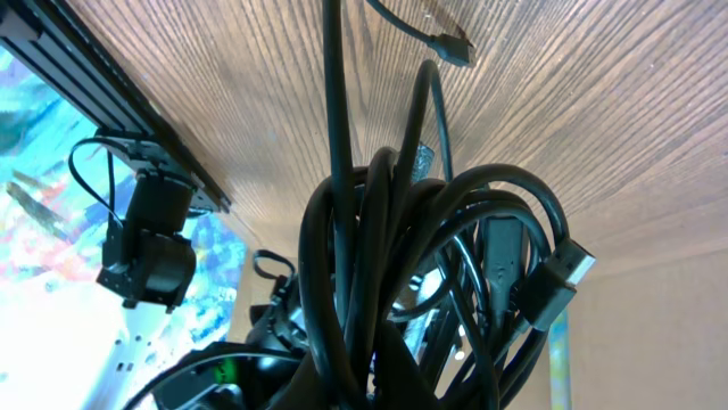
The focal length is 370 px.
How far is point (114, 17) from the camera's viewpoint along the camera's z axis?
0.246 m

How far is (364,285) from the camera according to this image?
83 mm

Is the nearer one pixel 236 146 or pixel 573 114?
pixel 573 114

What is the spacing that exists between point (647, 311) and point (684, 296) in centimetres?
7.8

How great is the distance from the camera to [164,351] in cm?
88.1

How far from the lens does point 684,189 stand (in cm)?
37.5

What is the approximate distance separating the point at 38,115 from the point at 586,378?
1586 millimetres

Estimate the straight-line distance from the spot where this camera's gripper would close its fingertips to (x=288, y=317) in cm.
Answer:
16.9

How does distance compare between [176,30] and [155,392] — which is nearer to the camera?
[176,30]

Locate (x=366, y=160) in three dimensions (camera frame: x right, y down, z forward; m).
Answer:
(0.001, -0.049, 0.398)

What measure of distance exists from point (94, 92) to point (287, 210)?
0.323 metres

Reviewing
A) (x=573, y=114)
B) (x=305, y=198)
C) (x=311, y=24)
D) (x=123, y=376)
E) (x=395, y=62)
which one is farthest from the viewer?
(x=305, y=198)

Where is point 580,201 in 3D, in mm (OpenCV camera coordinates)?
(252, -6, 431)

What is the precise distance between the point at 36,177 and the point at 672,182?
136.5 cm

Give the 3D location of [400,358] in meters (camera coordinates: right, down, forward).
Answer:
(0.007, 0.029, 0.071)

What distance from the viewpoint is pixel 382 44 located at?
241mm

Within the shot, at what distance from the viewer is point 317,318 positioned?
73mm

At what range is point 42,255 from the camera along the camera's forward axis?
3.063ft

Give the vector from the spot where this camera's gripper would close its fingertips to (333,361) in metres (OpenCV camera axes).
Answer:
(-0.005, -0.005, -0.027)

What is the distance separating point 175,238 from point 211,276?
59.0 centimetres

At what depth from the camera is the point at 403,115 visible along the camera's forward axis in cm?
31.3

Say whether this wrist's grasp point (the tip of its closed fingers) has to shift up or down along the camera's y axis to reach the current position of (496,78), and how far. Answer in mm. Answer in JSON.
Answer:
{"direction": "up", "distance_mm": 123}

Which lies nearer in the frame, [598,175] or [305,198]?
[598,175]

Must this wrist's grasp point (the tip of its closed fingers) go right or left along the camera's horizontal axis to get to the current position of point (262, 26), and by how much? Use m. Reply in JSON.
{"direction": "left", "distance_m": 0.066}

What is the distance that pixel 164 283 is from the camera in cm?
38.7

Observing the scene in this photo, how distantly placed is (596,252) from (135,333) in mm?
663

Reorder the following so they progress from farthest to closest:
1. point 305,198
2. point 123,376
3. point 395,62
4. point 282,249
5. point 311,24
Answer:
point 282,249
point 305,198
point 123,376
point 395,62
point 311,24
